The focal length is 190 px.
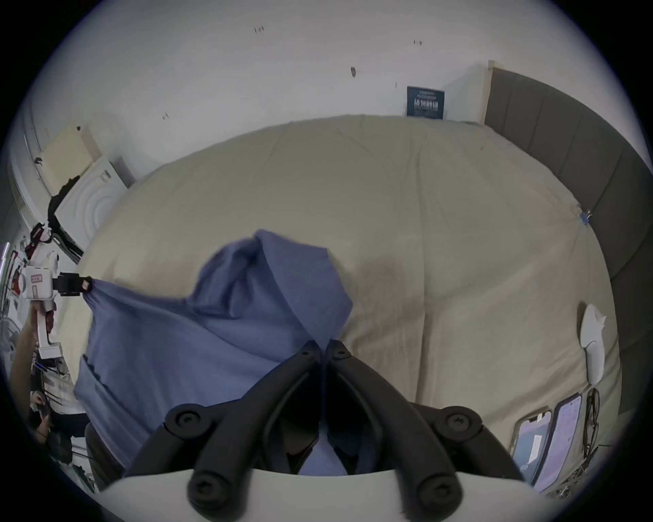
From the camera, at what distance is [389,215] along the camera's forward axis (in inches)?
10.10

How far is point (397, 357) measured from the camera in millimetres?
161

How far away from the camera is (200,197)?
38.4cm

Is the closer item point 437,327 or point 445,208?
point 437,327

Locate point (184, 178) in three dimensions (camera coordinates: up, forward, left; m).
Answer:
(0.278, 0.497, 0.478)

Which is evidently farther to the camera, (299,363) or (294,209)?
(294,209)

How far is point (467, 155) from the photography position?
334mm

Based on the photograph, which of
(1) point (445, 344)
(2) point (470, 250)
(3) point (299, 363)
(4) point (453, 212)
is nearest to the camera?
(3) point (299, 363)

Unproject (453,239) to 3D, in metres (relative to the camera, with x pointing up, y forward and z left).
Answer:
(0.030, 0.219, -0.167)

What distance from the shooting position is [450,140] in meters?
0.387

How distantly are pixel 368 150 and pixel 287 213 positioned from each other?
249 mm

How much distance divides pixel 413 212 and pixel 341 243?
0.115 metres

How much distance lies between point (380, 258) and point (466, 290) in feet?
0.361

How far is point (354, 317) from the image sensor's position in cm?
19.0

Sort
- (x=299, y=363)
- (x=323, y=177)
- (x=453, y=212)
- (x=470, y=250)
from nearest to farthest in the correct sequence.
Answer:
(x=299, y=363)
(x=470, y=250)
(x=453, y=212)
(x=323, y=177)

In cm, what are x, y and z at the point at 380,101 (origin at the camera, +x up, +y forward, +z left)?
(67.5, 61.1, -22.5)

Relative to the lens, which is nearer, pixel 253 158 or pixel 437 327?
pixel 437 327

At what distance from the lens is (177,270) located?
0.263 m

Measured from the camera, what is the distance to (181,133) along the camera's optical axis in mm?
697

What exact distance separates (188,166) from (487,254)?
92.7cm

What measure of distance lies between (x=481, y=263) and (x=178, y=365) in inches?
15.70

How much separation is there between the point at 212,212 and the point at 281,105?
0.662m

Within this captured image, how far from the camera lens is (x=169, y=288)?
0.245m
